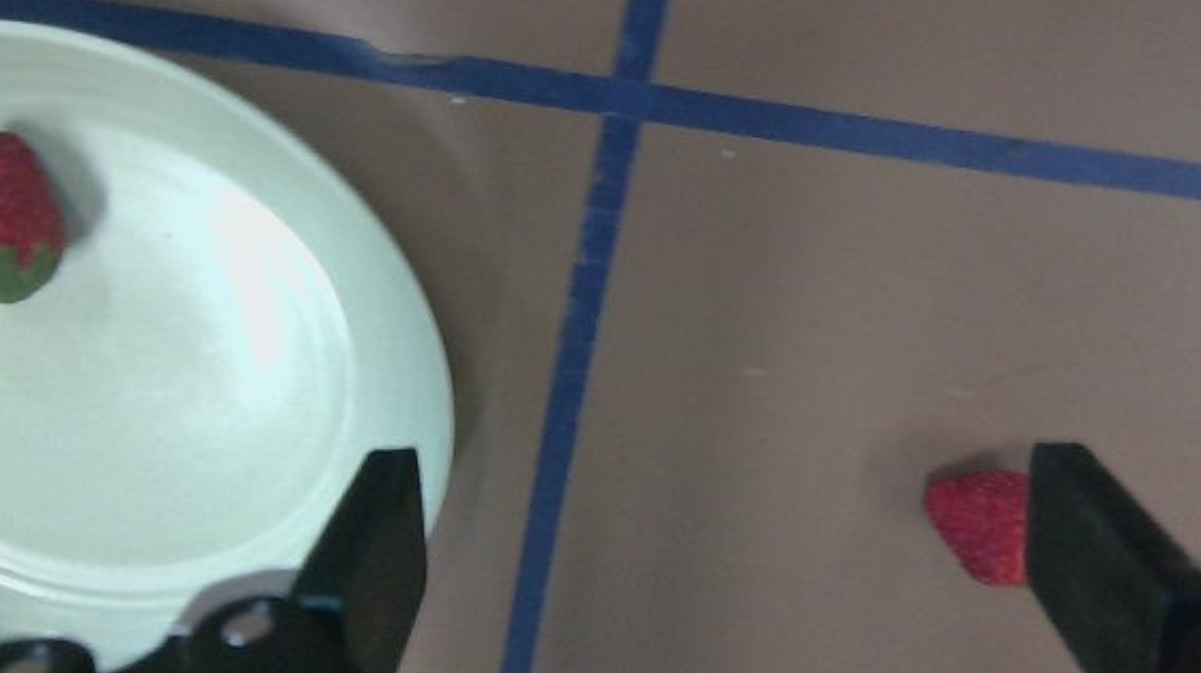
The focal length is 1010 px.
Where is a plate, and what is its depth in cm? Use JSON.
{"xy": [162, 420], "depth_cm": 25.4}
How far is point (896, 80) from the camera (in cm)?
24.8
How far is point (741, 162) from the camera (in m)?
0.253
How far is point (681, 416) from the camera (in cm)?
28.2
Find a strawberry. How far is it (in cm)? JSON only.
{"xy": [3, 222], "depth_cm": 22.1}
